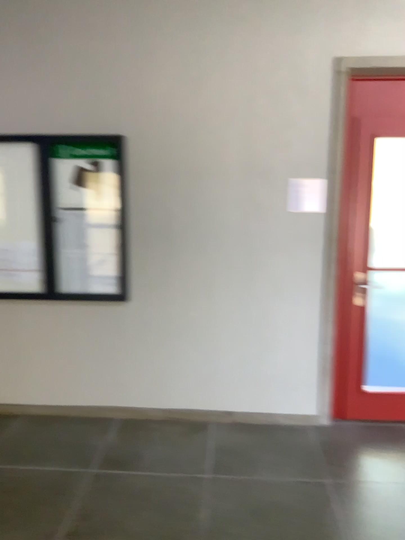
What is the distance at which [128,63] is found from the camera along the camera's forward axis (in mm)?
2992

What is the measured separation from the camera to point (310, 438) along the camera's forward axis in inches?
119

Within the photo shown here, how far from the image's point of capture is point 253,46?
292cm

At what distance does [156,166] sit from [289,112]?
0.95m

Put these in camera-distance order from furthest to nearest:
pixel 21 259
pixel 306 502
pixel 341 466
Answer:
pixel 21 259 > pixel 341 466 > pixel 306 502

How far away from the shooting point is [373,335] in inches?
125

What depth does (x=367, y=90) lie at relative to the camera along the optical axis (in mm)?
2977

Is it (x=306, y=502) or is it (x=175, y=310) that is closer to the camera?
(x=306, y=502)

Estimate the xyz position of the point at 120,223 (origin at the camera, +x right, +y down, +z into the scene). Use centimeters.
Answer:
(-56, -28, 314)

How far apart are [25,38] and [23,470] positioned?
8.98 feet

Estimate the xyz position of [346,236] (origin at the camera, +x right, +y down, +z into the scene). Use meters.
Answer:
(0.99, -0.19, 3.11)

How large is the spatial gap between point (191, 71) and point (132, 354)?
1982 mm

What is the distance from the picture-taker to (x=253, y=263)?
3.12 metres

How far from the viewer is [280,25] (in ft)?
9.48

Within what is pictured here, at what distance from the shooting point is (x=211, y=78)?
9.74 ft

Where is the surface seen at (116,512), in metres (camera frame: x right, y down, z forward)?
(-0.43, 1.26, 2.31)

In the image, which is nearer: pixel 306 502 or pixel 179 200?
pixel 306 502

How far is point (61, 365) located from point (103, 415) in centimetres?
48

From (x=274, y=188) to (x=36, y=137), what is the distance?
166 cm

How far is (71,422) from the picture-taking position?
3209 mm

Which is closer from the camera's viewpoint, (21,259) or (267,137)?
(267,137)

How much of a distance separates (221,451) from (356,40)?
273 centimetres

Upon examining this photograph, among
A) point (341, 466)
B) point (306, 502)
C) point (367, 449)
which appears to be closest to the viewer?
point (306, 502)
